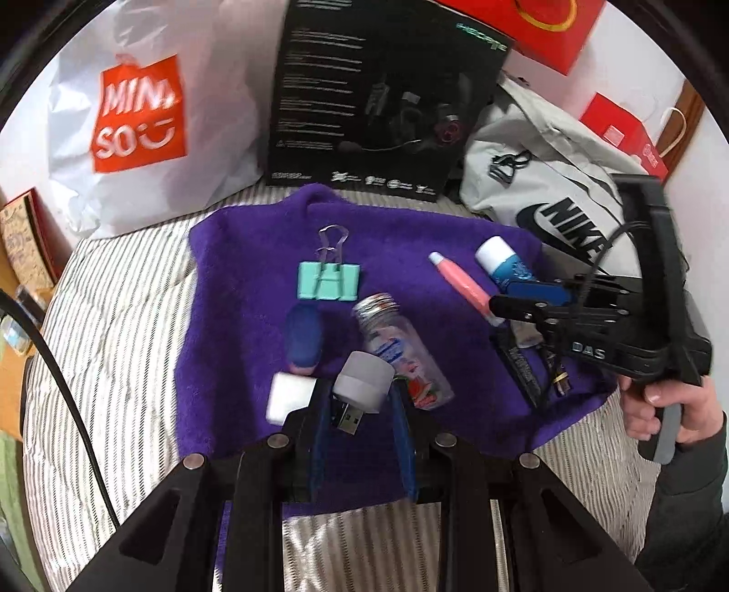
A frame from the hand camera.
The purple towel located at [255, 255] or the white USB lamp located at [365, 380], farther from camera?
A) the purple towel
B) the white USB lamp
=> A
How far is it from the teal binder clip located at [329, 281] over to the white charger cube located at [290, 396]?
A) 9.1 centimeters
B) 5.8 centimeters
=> A
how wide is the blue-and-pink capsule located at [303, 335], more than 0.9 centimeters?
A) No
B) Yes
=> B
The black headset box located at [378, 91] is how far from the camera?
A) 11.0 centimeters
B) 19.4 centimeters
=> B
